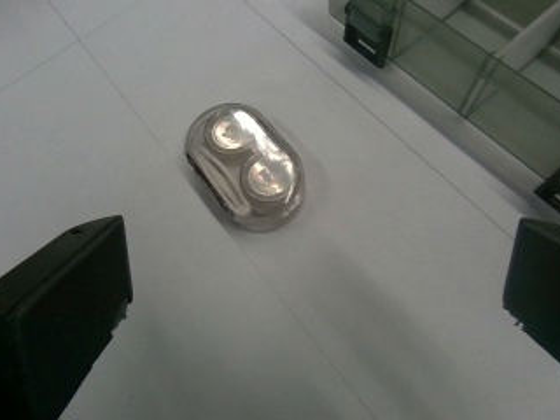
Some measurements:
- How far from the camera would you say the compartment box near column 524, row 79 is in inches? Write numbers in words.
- Five inches.
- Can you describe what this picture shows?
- A small see-through oval object with two shiny round parts lies on a pale surface marked with thin lines. Part of a translucent divided box with dark latches shows in the top right corner. Two dark gripper fingers reach in from the left and right edges.
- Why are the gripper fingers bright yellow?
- They aren't yellow; they're black.
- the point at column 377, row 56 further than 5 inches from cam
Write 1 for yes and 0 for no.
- 1
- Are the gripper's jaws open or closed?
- The jaws are open, with a wide gap between them.
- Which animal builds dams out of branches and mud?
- Beavers build dams out of branches and mud.
